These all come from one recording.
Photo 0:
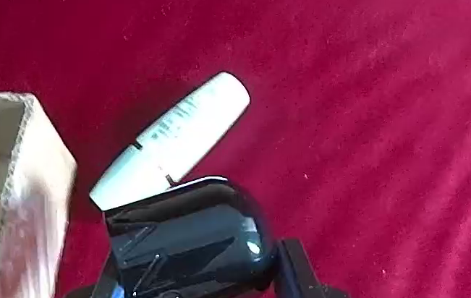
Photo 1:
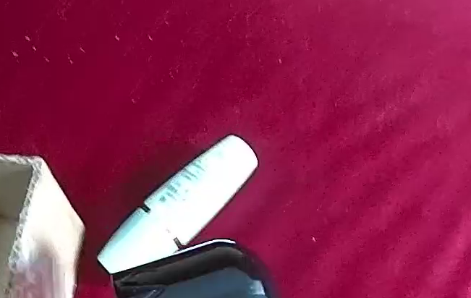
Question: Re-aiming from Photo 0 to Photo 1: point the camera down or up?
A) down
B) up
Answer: B)

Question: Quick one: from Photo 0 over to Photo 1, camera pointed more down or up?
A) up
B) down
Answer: A)

